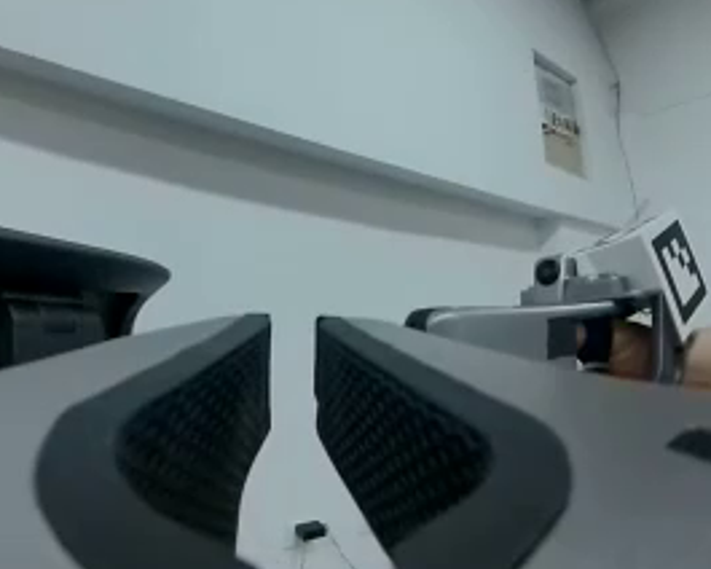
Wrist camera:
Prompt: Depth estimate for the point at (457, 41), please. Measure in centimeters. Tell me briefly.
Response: 122.8cm.

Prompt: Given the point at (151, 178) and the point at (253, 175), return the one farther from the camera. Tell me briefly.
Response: I'd go with the point at (253, 175).

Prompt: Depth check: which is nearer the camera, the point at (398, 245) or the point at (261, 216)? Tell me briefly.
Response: The point at (261, 216), it seems.

